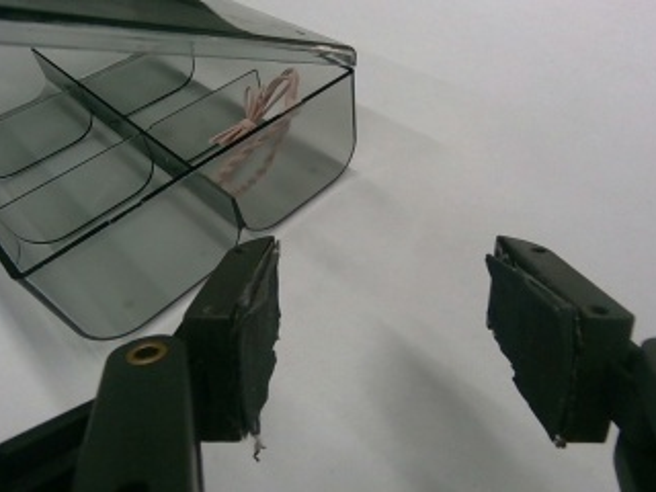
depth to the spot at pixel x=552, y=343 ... 0.072m.
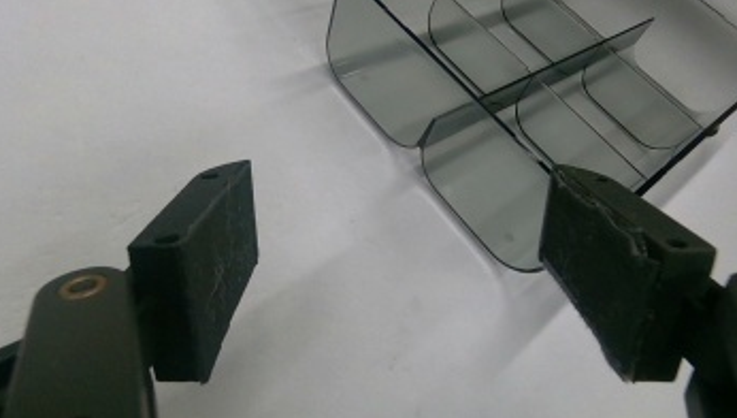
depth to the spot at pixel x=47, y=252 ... 0.126m.
